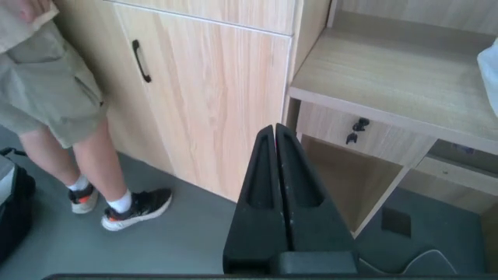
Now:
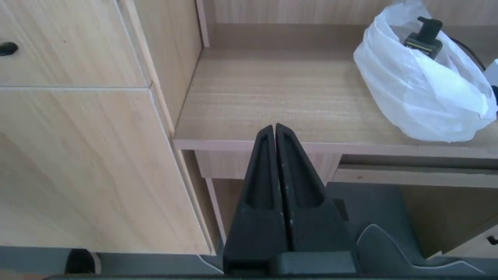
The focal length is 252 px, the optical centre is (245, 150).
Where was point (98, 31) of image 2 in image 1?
out of view
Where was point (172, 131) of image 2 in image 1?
[290, 81]
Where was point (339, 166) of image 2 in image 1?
[428, 154]
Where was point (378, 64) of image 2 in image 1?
out of view
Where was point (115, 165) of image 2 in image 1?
[235, 99]
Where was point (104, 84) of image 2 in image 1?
[260, 26]
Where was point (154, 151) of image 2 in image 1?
[270, 94]
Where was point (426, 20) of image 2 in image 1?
out of view
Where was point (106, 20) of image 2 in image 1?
out of view
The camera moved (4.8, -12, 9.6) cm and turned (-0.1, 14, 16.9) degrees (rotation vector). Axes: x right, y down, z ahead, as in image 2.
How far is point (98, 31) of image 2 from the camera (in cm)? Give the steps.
In image 1: out of view, so can't triangulate
Depth ≈ 29.6 cm
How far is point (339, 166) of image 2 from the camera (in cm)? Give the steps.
In image 1: (428, 154)
Lens distortion: small
Corrected for the turn = (428, 154) rotated by (0.1, -14, -16.9) degrees = (342, 115)
Parallax in y = 115 - 166 = -51 px
Pixels from centre = 115 - 150 = -35 px
Depth = (focal length * move down - pixels from centre * move ahead) / parallax = (252 * (-12) - (-35) * 9.6) / (-51) = (-3024 - (-336)) / (-51) = -2688 / (-51) = 52.7 cm
